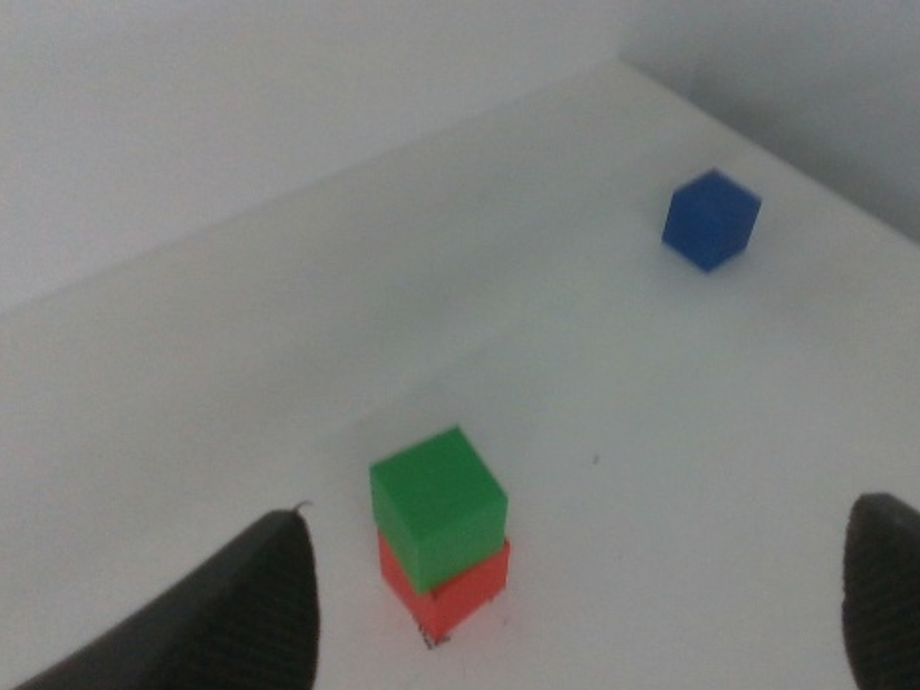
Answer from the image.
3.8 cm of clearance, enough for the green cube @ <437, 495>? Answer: no
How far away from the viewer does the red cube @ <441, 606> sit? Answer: Maybe 45.8 cm.
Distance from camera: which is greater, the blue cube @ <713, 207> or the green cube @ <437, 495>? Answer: The blue cube is deeper.
